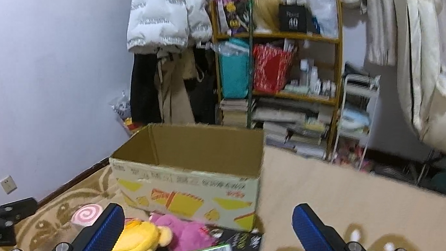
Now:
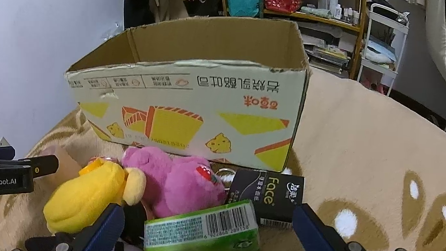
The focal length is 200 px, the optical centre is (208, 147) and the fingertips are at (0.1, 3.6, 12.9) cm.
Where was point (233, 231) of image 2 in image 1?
out of view
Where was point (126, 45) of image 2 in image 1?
[147, 138]
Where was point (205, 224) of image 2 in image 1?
out of view
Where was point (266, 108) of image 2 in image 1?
[238, 197]
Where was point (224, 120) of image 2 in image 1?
[216, 202]
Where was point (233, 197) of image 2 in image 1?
[220, 245]
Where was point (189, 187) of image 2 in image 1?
[195, 238]
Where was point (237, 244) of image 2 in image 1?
out of view
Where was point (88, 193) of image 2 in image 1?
[140, 239]
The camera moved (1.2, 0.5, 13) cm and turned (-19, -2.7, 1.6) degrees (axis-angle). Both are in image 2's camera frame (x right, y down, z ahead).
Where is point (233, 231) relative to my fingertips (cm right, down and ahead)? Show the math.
Match in image 1: out of view, so can't triangulate
Depth ≈ 11.1 cm
Right of the camera ≈ 1.5 cm
Down from the camera ≈ 5.0 cm
Offset = (right, down, depth) - fingertips = (1.5, 5.0, 11.1) - (0.1, 3.6, 12.9) = (1.4, 1.4, -1.8) cm
Between the fingers? yes
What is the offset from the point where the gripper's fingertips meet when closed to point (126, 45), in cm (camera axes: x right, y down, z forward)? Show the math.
Match in image 1: (147, 138)
Lens distortion: too large to triangulate
Depth ≈ 26.3 cm
Right of the camera ≈ -12.7 cm
Down from the camera ≈ -15.9 cm
Offset = (right, down, depth) - fingertips = (-12.7, -15.9, 26.3) - (0.1, 3.6, 12.9) = (-12.8, -19.5, 13.4) cm
Between the fingers? no
